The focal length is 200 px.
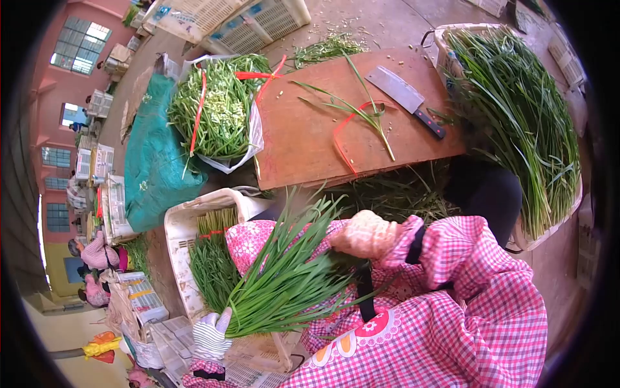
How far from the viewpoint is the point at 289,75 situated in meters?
0.578

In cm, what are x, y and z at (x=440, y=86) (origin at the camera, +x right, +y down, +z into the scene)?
(38.8, -29.2, 40.7)

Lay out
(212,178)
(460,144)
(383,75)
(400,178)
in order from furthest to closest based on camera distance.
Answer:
(212,178) > (400,178) > (383,75) > (460,144)

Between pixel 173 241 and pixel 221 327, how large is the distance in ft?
1.797

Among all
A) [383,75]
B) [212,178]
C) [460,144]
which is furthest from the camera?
[212,178]

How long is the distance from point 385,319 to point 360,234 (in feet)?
0.489

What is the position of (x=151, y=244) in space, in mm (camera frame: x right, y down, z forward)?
(-1506, 544, 1485)

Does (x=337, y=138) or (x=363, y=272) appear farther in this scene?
(x=337, y=138)

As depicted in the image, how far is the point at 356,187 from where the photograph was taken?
0.694 m

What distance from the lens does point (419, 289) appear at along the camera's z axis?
1.002 ft

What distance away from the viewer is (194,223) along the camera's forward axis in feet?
2.696

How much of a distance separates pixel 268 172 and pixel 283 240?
24.3 cm

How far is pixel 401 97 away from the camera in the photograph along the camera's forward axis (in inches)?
17.48

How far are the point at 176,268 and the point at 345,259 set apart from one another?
2.358 ft

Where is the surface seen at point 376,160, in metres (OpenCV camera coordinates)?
(0.184, -0.072, 0.474)

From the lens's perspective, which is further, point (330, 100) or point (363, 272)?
point (330, 100)

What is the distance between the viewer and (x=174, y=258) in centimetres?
67.8

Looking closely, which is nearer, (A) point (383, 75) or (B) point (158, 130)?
(A) point (383, 75)

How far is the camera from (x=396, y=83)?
1.474ft

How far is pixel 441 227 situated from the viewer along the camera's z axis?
0.251 meters

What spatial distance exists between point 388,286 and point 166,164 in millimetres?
830

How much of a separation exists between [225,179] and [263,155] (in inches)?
18.58

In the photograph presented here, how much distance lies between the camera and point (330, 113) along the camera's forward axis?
51.8 cm
